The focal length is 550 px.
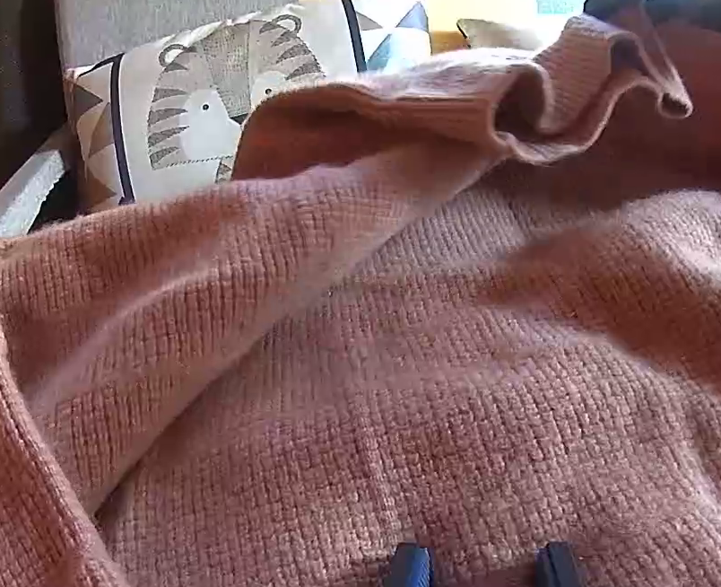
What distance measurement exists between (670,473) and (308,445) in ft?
0.304

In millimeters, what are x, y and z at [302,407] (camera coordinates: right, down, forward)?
(-17, 31, 154)

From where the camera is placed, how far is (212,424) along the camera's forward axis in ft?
0.516

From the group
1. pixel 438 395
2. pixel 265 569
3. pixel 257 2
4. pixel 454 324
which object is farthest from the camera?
pixel 257 2

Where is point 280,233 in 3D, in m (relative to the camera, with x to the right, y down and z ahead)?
(-0.025, -0.019, 0.172)

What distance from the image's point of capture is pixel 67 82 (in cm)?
71.6

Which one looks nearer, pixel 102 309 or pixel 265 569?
pixel 265 569

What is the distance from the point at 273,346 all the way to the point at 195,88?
615 millimetres

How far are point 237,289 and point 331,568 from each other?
3.35 inches

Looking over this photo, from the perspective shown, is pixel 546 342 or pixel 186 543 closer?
pixel 186 543

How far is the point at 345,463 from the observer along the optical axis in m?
0.136

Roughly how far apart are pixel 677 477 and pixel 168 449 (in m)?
0.140

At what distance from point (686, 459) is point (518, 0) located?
0.881 metres

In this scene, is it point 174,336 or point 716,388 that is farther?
point 174,336

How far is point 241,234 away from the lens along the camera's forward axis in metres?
0.172

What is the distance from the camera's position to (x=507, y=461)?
0.125 m

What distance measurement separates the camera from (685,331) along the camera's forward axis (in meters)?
0.141

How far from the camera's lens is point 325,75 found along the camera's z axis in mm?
694

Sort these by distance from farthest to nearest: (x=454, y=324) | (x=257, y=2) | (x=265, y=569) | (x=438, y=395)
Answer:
(x=257, y=2), (x=454, y=324), (x=438, y=395), (x=265, y=569)

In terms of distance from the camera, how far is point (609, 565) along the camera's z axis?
98mm

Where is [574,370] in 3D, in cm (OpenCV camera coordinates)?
(5.7, 2.0, 14.0)

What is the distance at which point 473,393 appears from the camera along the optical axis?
0.466ft

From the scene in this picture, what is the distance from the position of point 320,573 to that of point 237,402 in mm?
62
